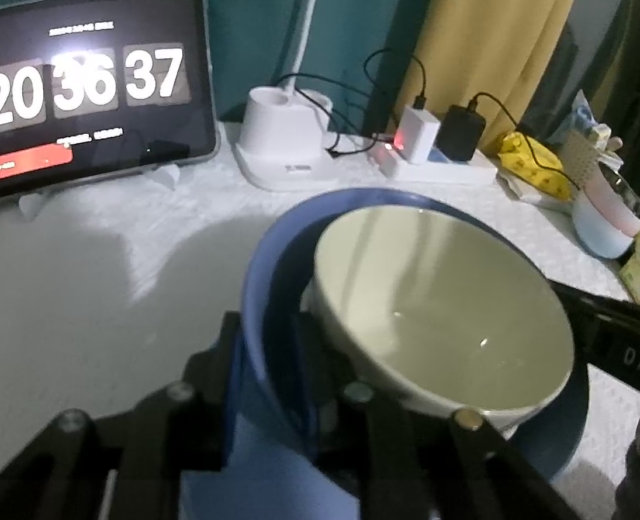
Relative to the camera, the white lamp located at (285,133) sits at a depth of 35.0 cm.
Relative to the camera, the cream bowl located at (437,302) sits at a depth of 18.8 cm.
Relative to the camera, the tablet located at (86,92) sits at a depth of 23.9 cm.
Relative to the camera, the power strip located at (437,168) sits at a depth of 43.1 cm.
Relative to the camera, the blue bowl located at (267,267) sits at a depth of 14.6 cm.
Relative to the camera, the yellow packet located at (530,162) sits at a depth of 45.9 cm.
